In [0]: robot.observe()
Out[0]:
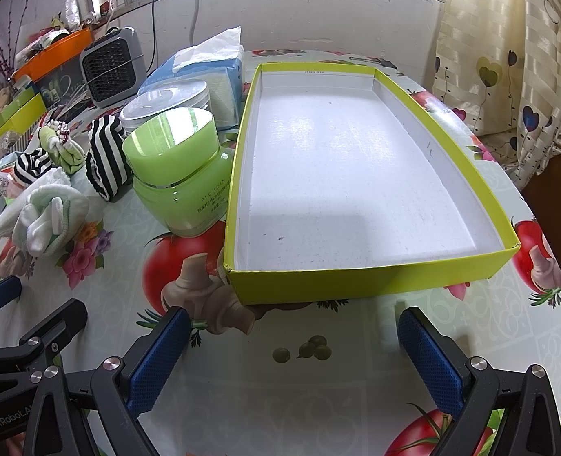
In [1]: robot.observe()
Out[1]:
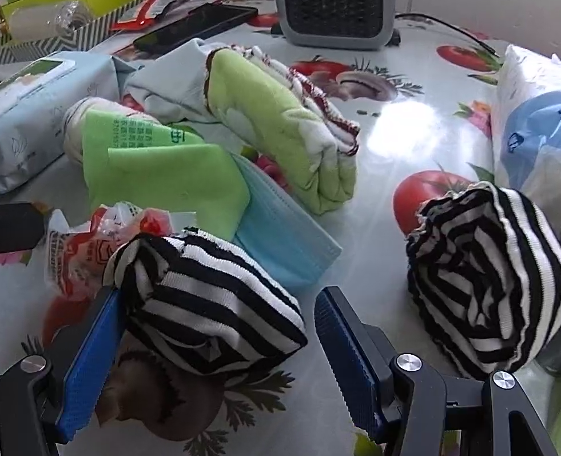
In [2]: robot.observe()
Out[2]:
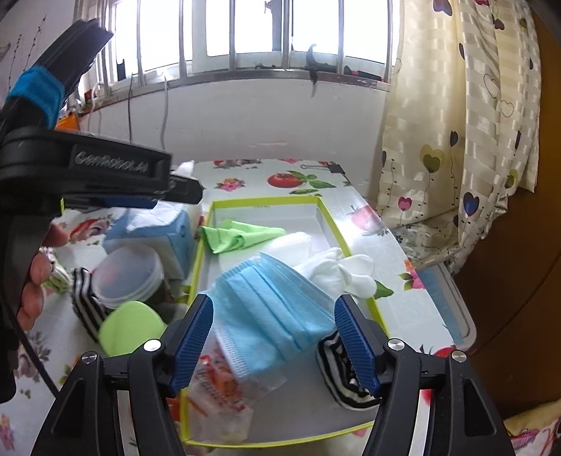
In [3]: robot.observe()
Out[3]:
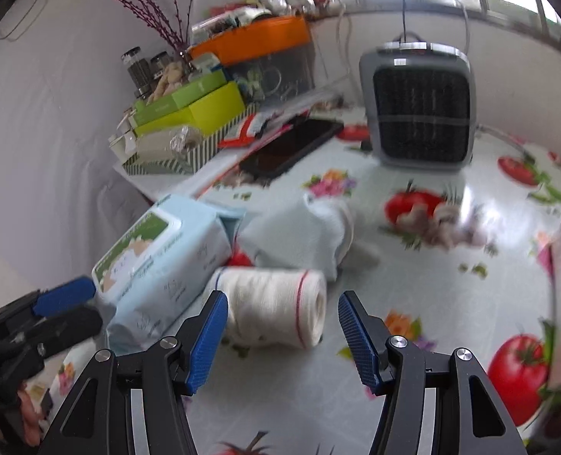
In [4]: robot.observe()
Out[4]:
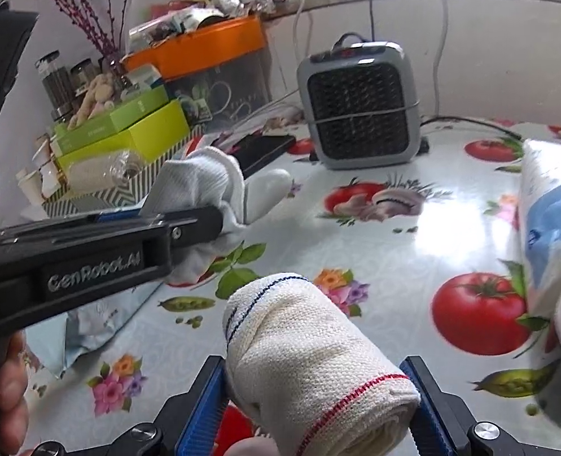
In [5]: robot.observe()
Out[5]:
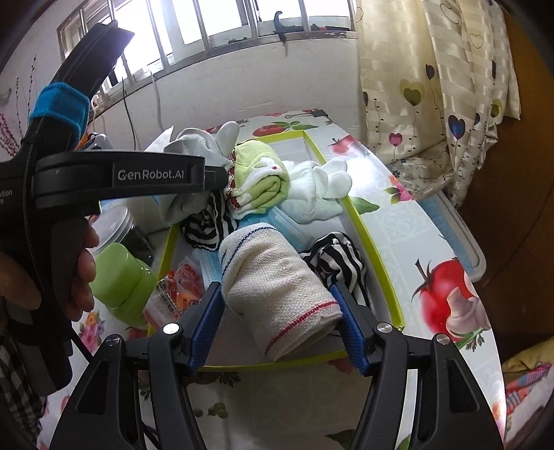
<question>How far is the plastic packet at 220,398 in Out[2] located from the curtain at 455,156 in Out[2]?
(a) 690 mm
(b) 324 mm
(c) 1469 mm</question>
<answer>(a)</answer>
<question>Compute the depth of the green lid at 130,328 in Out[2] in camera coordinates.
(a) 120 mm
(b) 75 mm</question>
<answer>(a)</answer>
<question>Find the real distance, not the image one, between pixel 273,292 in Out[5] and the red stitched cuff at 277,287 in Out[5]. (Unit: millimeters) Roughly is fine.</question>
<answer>3 mm.</answer>
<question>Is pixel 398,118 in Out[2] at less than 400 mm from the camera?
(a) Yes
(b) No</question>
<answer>(b)</answer>
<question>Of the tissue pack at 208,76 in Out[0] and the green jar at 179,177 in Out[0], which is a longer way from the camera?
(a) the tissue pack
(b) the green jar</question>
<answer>(a)</answer>
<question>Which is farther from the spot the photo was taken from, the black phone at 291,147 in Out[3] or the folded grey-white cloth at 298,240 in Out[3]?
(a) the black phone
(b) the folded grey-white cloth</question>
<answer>(a)</answer>
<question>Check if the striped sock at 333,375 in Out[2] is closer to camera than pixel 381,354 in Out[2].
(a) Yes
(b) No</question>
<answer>(b)</answer>
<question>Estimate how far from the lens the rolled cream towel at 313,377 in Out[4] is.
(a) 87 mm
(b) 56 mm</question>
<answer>(a)</answer>
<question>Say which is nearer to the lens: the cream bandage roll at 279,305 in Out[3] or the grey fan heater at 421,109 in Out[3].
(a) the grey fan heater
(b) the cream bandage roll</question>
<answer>(b)</answer>
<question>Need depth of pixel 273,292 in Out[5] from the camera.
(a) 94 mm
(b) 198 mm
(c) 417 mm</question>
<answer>(a)</answer>
